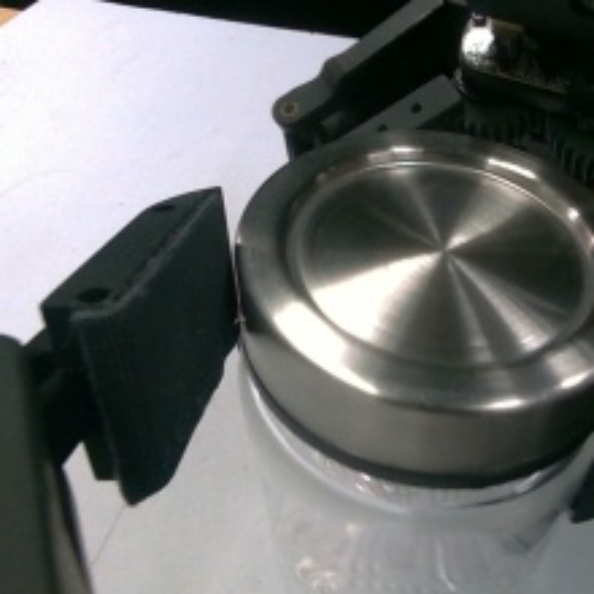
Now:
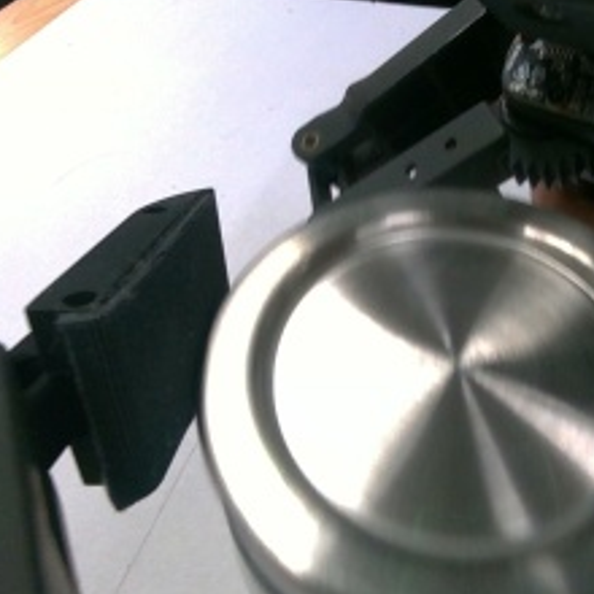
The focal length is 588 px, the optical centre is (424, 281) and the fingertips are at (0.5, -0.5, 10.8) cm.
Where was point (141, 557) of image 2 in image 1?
[105, 553]
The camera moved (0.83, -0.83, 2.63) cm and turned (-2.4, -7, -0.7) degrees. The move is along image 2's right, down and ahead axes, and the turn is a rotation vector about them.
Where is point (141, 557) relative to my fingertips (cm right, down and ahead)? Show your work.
Match in image 1: (105, 553)
Lens distortion: small
With the camera's turn undone = (105, 553) rotated by (2.4, 7, 0.7) degrees = (194, 506)
Parallax in x = 194 − 141 = 53 px
Pixels from centre = 194 − 424 = -230 px
Depth = (focal length × move right − pixels from centre × move ahead) / parallax = (588 × 0.83 − (-230) × 2.63) / 53 = (488.04 − (-604.9)) / 53 = 1092.94 / 53 = 20.6 cm
Right of the camera ≈ -10.0 cm
Down from the camera ≈ 9.8 cm
From the fingertips = (right, down, depth) − fingertips = (-10.0, 9.8, 20.6) − (0.5, -0.5, 10.8) = (-10.5, 10.3, 9.8) cm
Between the fingers? no
